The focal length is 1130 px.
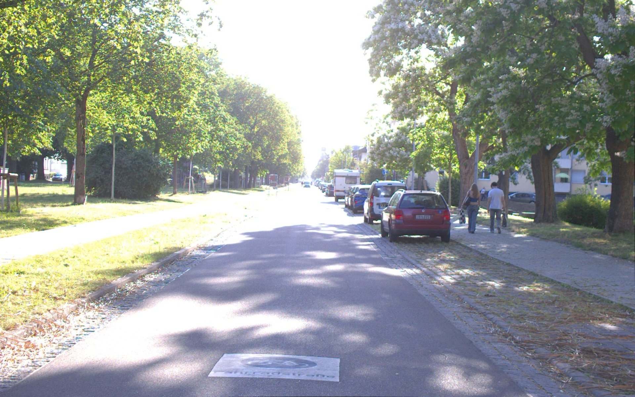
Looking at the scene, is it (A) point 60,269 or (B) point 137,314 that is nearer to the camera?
(B) point 137,314

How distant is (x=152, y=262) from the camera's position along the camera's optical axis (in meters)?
20.0

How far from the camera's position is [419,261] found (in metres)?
25.1

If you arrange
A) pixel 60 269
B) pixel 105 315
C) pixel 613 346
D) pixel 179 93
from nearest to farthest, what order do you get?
pixel 613 346 < pixel 105 315 < pixel 60 269 < pixel 179 93

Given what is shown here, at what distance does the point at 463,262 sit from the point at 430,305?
31.4ft

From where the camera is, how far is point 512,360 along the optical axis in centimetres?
1047

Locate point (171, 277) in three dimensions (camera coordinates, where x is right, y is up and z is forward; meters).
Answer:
(-2.32, -1.32, 18.26)

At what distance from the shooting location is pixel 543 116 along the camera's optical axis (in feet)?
115

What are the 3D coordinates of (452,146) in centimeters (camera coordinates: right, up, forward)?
(840, 291, 6959)

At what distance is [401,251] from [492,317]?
14098 millimetres

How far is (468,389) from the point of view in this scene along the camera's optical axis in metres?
8.65

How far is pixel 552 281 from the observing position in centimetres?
1957

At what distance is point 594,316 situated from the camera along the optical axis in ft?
46.3

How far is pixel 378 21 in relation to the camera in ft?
194

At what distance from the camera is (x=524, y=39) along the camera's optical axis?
3408 cm

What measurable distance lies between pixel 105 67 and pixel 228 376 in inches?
1312

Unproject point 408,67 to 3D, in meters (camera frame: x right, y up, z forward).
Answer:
(4.61, 6.26, 56.24)

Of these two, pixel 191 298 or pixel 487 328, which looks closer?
pixel 487 328

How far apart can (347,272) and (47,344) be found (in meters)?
10.5

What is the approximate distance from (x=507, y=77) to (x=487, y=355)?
29.7m

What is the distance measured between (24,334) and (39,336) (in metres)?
0.36

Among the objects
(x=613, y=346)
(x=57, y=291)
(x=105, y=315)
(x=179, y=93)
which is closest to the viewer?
(x=613, y=346)

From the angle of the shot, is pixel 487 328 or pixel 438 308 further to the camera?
pixel 438 308
